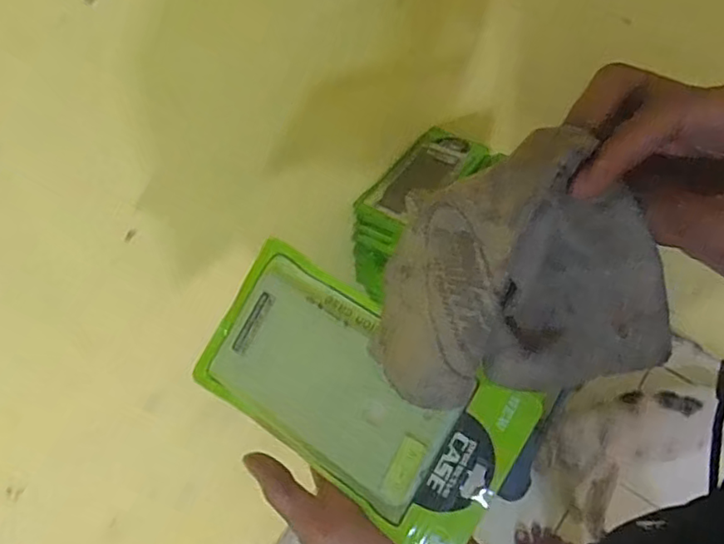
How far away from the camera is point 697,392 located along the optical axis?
137.8cm

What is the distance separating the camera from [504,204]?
23.7 centimetres

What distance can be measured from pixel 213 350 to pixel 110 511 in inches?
19.93

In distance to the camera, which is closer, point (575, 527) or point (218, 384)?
point (218, 384)

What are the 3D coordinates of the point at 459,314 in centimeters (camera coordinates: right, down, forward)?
(4.2, 1.8, 26.8)

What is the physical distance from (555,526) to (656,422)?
0.324 m

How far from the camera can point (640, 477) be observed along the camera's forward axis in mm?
1341

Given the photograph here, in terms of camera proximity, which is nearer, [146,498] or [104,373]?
[104,373]

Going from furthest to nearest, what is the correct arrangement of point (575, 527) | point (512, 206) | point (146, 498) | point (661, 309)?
point (575, 527) > point (146, 498) > point (661, 309) > point (512, 206)

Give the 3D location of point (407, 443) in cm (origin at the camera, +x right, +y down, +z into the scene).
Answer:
(2.7, 10.0, 36.4)

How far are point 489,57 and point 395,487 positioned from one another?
1.000m

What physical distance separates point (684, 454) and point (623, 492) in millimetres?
160

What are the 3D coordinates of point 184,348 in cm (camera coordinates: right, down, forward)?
(-21.0, 9.0, 75.9)

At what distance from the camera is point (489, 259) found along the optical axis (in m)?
0.249

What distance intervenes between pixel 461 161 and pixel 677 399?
0.830 m

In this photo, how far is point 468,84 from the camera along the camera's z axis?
1.224 metres

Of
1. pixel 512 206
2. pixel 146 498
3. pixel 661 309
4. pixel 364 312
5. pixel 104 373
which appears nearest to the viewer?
pixel 512 206

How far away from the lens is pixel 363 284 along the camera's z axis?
1.015 m

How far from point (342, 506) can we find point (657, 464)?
1.208 metres

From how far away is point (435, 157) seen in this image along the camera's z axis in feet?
3.228

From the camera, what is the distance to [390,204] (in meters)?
0.920

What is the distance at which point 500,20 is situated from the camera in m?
1.110
